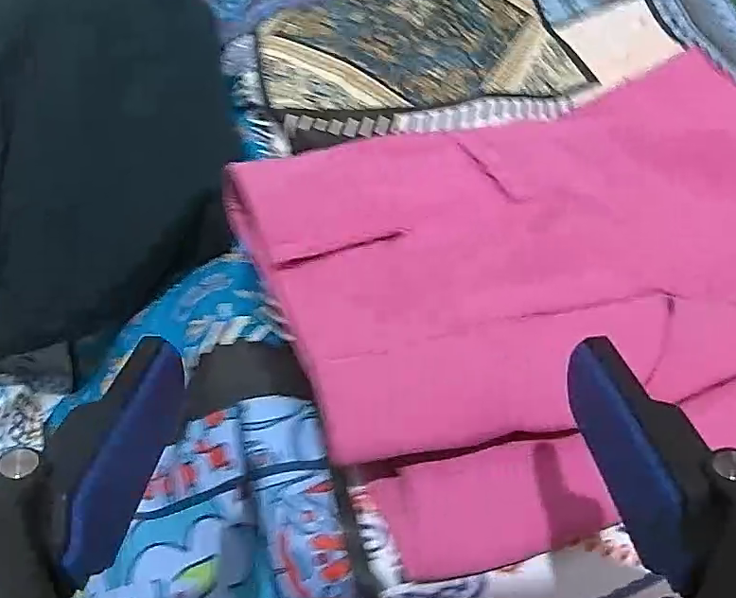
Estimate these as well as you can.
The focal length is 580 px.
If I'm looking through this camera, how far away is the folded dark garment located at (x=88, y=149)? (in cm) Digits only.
33.4
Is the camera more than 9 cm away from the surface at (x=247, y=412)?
Yes
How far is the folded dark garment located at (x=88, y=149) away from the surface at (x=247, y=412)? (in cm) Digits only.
23.4
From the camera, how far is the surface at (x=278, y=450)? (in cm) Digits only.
18.5
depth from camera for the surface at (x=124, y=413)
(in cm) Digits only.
8.7
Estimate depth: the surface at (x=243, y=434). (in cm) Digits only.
19.2
